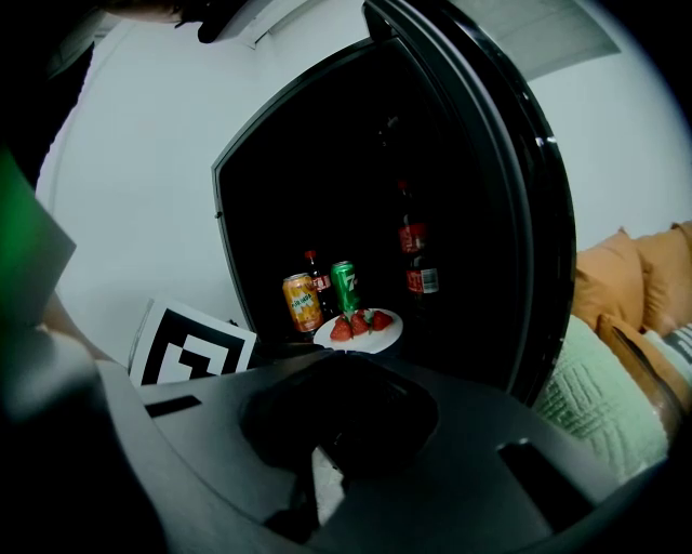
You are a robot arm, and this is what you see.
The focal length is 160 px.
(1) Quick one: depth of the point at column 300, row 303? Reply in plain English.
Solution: From where the picture was taken, the point at column 300, row 303 is about 30.1 cm away.
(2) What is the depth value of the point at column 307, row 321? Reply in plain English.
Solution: The point at column 307, row 321 has a depth from the camera of 30.7 cm.
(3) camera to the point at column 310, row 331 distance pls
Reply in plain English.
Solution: From the lens, the point at column 310, row 331 is about 31.0 cm away.
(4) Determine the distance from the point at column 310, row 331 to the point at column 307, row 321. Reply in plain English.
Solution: The 3D distance between the point at column 310, row 331 and the point at column 307, row 321 comes to 2.1 cm.
